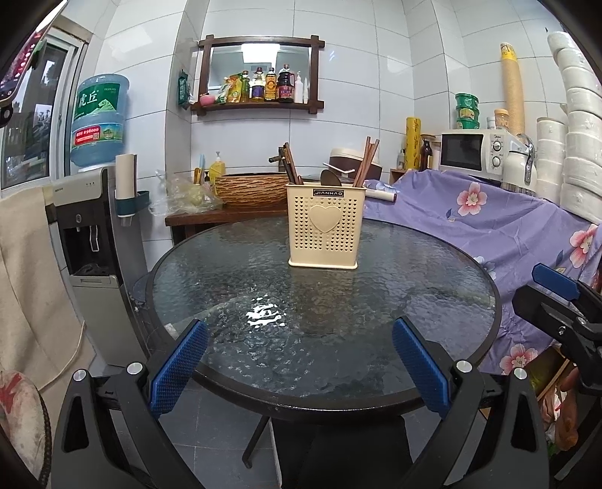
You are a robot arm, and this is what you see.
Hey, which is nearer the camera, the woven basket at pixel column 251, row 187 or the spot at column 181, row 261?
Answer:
the spot at column 181, row 261
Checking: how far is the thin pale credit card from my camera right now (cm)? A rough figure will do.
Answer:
can't see any thin pale credit card
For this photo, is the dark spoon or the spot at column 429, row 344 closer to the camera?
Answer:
the spot at column 429, row 344
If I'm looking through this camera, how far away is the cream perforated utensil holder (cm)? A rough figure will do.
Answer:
41 cm
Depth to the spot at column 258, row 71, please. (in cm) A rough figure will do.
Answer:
101 cm
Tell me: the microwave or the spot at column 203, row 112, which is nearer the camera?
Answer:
the microwave
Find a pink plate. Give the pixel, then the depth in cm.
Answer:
not in frame
